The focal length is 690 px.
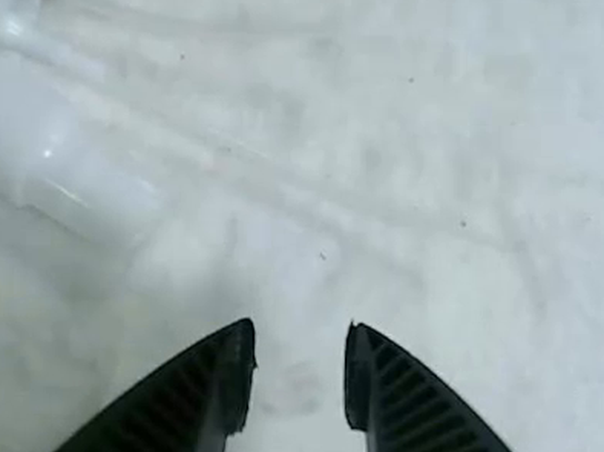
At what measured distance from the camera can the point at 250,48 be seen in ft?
0.519

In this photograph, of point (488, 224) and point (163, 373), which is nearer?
point (163, 373)

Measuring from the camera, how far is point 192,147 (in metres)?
0.151

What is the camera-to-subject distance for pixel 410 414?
10.6cm

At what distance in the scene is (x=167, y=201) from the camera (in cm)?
14.8

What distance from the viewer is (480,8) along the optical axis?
17.5cm

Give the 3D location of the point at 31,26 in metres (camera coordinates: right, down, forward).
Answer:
(-0.054, -0.040, 0.143)

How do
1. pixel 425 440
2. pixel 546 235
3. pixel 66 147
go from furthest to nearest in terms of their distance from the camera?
pixel 546 235 > pixel 66 147 > pixel 425 440

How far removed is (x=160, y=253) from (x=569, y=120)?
10.7 centimetres

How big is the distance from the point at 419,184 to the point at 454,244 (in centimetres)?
1.6

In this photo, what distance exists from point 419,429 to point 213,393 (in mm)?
34

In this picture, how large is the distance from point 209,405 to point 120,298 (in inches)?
1.67

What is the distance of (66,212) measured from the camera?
0.135 meters

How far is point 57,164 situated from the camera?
0.129 meters

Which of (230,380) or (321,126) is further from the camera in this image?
(321,126)

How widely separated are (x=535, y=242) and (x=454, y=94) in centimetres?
4.1

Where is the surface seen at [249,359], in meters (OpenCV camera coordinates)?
(-0.010, 0.025, 0.128)

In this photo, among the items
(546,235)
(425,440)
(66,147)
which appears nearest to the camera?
(425,440)

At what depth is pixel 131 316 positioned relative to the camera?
14.2 centimetres

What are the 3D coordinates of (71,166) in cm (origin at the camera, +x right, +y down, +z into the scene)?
(-4.3, -1.1, 13.1)

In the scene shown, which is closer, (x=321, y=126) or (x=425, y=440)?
(x=425, y=440)

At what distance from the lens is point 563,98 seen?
0.176m
